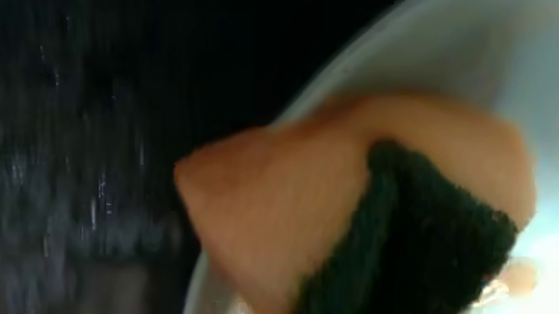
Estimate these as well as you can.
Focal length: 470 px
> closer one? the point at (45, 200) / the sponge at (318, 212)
The sponge at (318, 212).
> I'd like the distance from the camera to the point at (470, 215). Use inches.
~3.0 inches.
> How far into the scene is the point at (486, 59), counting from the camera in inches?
~3.3 inches.
